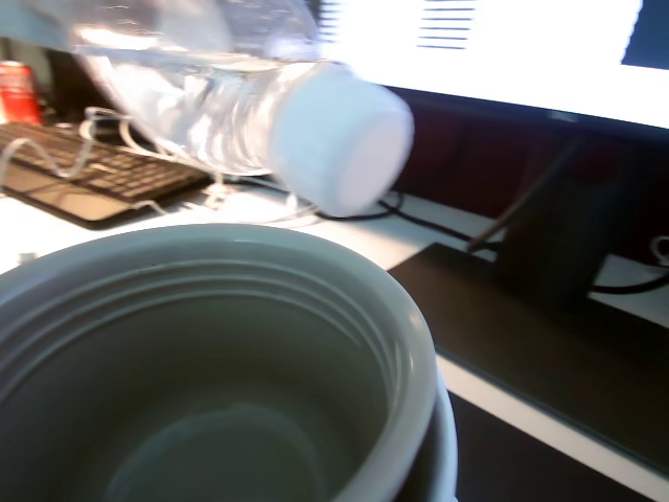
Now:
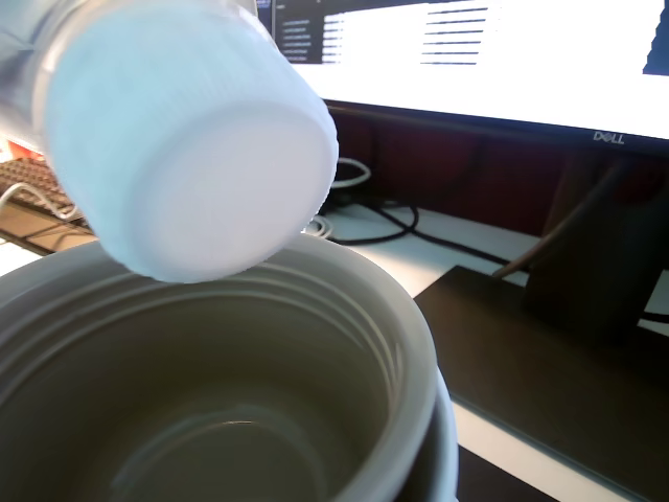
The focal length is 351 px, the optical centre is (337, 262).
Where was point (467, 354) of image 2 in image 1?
[438, 311]
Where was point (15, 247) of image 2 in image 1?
[15, 202]
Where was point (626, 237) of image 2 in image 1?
[581, 215]
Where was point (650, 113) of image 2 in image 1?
[599, 98]
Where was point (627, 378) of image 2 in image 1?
[575, 337]
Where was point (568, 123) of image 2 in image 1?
[532, 105]
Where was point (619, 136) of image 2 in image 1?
[574, 115]
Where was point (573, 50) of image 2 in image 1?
[540, 42]
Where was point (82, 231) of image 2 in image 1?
[81, 191]
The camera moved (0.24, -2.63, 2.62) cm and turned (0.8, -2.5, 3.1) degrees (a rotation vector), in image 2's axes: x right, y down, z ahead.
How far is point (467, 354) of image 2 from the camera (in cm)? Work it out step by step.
Same point in image 1: (438, 311)
Lens distortion: small
Without the rotation = (438, 311) rotated by (-0.8, 2.5, -3.1) degrees = (458, 311)
Shift in y = 311 - 354 = -43 px
Pixels from centre = 311 - 262 = 49 px
Depth = (focal length × move down - pixels from centre × move ahead) / shift = (351 × (-2.63) - 49 × 2.62) / (-43) = (-923.13 - 128.38) / (-43) = -1051.51 / (-43) = 24.5 cm
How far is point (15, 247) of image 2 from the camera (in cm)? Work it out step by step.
Same point in image 1: (15, 202)
Lens distortion: too large to triangulate
Estimated depth ≈ 35.3 cm
